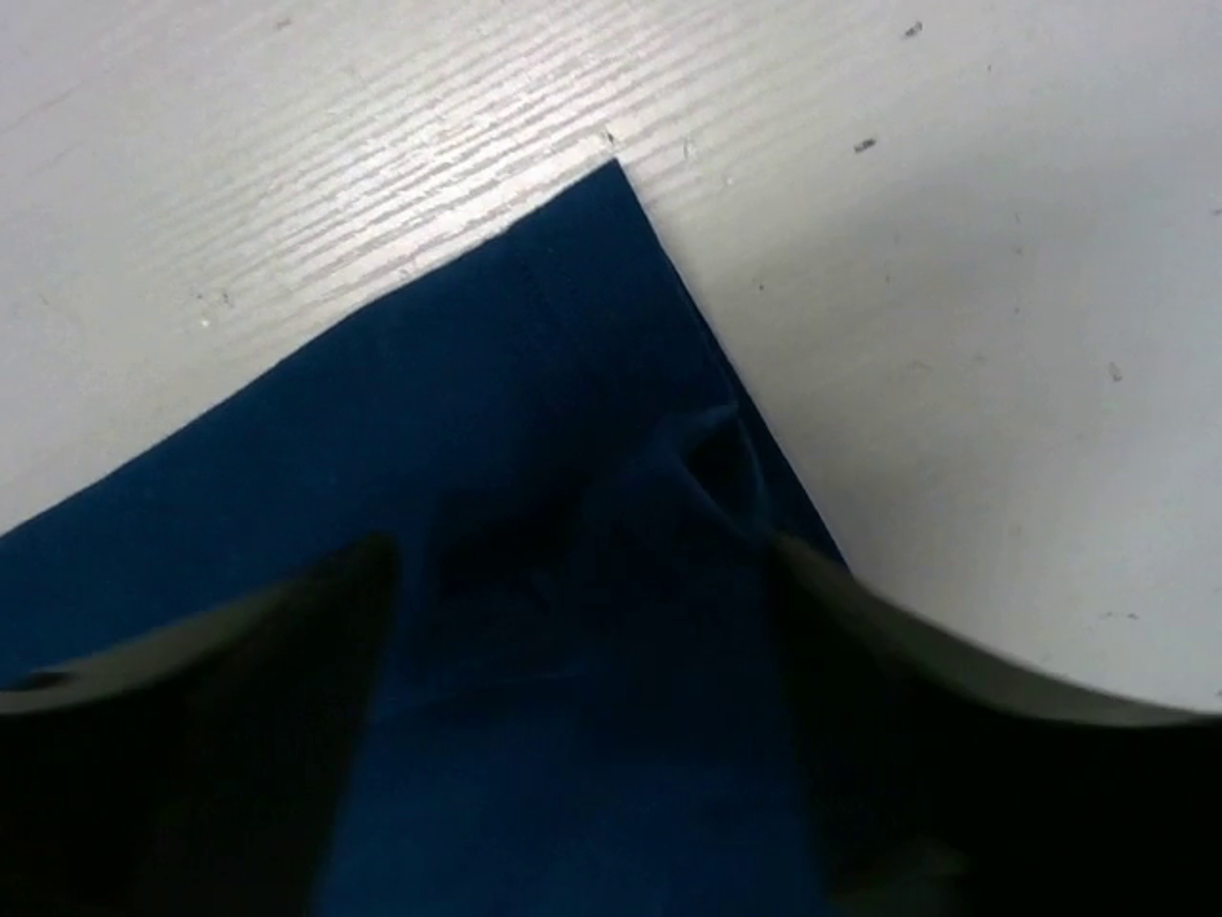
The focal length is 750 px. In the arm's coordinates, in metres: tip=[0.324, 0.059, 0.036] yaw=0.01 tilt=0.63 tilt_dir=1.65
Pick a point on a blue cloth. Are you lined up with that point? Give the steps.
Blue cloth: pixel (531, 411)
Spot straight below the gripper: (588, 521)
Gap right in the image ≈ -0.013 m
Gap up in the image ≈ 0.024 m
Image right, in the arm's axes = (cos(yaw), sin(yaw)) = (cos(0.01), sin(0.01)) = (1.000, 0.010)
Image up, in the arm's axes = (-sin(yaw), cos(yaw)) = (-0.010, 1.000)
Move = gap right × image right + gap up × image up = -0.013 × (1.000, 0.010) + 0.024 × (-0.010, 1.000) = (-0.013, 0.024) m
Target = tip + move = (0.324, 0.059) + (-0.013, 0.024) = (0.311, 0.083) m
Length of the move = √((-0.013)² + 0.024²) = 0.027 m
Lined up (within 0.02 m)? 0.027 ≥ 0.02, so no
